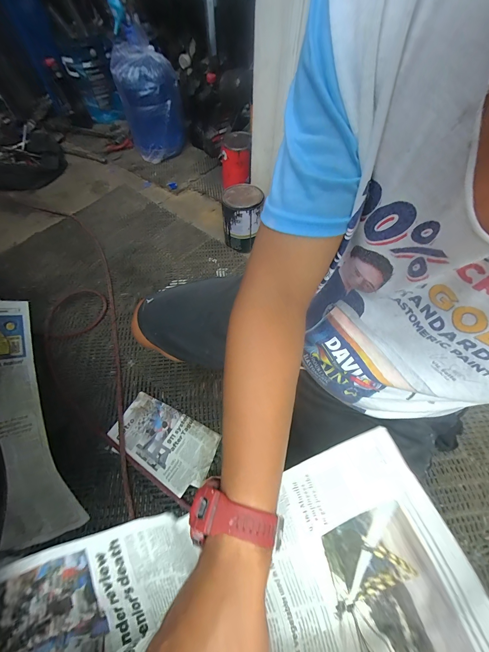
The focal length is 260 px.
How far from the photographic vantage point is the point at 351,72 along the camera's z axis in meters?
0.171

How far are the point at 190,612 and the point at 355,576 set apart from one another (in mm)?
203

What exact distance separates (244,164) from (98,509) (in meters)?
1.347

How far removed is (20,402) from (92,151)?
5.023 feet

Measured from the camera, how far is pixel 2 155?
1.301m

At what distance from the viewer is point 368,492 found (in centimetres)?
31.3

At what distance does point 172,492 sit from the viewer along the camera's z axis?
0.657 meters

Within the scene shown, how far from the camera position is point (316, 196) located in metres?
0.216

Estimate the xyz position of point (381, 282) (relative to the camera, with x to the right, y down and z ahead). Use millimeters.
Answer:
(138, -44, 261)

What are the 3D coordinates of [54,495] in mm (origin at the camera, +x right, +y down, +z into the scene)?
(-380, 340, 519)

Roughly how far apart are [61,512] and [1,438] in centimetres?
19.0

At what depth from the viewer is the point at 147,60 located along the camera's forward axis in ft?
3.661

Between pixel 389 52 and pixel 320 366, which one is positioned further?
pixel 320 366

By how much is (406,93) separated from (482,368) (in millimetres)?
233

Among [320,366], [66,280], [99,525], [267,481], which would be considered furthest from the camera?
[66,280]

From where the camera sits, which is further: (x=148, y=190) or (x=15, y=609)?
(x=148, y=190)

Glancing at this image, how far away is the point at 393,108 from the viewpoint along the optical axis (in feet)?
0.552

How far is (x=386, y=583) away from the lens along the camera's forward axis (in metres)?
0.274

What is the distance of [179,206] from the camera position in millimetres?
1256

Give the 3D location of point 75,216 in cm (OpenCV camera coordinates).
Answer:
(-77.4, -50.1, 118.8)

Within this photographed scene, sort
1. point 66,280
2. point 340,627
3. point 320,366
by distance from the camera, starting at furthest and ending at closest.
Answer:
point 66,280 > point 320,366 > point 340,627

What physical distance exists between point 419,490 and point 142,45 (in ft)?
5.728
